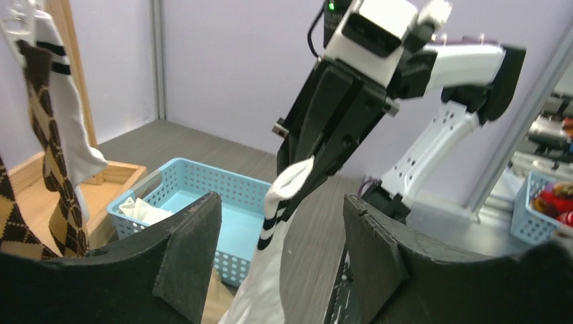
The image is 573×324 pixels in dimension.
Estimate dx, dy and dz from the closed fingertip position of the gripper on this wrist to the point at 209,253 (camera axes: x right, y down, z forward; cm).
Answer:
(-3.1, 2.1, -2.3)

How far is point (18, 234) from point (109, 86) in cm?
66.5

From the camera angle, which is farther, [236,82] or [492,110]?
[236,82]

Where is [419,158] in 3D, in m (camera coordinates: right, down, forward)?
(0.234, -0.009, 0.508)

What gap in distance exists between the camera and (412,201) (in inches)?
20.39

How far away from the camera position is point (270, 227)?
21.3cm

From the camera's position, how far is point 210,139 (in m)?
0.93

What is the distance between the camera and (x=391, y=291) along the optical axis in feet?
0.27

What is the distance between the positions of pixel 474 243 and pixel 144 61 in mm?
1036

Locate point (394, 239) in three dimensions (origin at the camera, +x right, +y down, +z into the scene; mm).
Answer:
(32, 22, 85)

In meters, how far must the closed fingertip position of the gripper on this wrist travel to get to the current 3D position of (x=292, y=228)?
0.49

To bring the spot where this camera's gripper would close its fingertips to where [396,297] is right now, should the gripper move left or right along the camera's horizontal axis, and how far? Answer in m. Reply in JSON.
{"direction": "right", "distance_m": 0.032}

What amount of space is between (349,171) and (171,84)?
643mm

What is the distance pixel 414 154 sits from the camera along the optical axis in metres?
0.52

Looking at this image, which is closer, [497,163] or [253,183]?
[253,183]

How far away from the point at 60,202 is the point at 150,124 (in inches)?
28.04

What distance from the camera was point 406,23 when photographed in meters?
0.19

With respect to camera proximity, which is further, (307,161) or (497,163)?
(497,163)

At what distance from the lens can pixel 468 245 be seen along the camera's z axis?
0.67 metres

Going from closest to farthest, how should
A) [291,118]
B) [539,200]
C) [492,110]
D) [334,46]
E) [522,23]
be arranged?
[334,46] < [291,118] < [492,110] < [522,23] < [539,200]

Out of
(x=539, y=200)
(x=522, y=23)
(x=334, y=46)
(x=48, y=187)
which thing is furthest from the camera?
(x=539, y=200)

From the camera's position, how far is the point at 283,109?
0.86m

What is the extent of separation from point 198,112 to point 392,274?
966 millimetres

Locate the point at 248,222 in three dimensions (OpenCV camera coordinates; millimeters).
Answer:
(-79, 124, 621)

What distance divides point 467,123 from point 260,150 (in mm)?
582

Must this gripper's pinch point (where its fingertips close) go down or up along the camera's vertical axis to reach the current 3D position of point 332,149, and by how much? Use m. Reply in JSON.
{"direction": "up", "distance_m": 0.029}

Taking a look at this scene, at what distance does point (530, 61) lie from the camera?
627 mm
